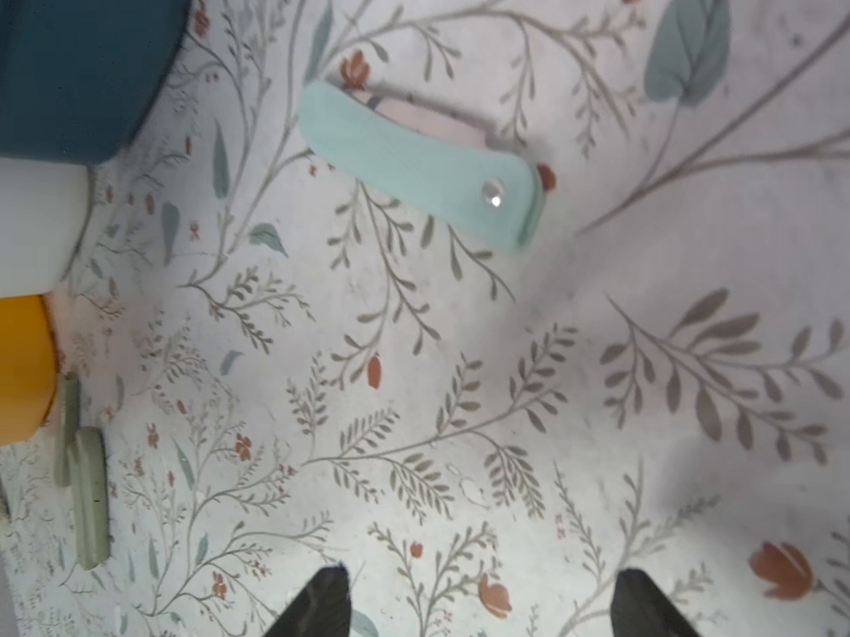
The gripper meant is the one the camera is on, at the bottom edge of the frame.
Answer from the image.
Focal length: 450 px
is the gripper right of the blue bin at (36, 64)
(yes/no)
yes
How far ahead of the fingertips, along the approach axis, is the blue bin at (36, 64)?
14.3 cm
